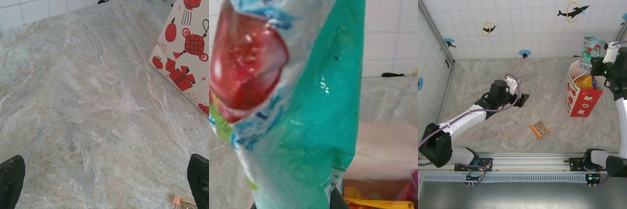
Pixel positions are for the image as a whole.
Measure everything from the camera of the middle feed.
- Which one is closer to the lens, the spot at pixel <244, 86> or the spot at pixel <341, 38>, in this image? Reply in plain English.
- The spot at pixel <244, 86>.
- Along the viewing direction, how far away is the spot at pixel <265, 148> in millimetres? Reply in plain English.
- It's roughly 64 millimeters from the lens.
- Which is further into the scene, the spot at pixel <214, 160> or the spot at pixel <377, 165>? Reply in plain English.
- The spot at pixel <214, 160> is further.
